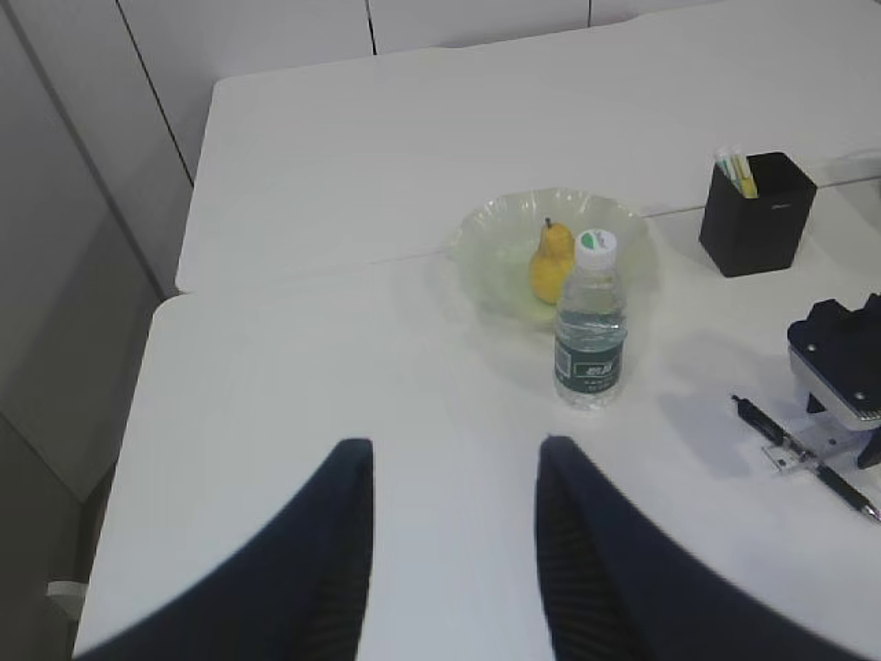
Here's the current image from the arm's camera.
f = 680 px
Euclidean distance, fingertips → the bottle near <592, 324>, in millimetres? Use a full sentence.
From the fingertips, the distance to the bottle near <592, 324> comes to 443 millimetres.
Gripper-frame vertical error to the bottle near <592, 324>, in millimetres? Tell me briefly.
Shift 135 millimetres down.
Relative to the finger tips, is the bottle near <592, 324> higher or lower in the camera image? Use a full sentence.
In the camera image, the bottle near <592, 324> appears higher than the finger tips.
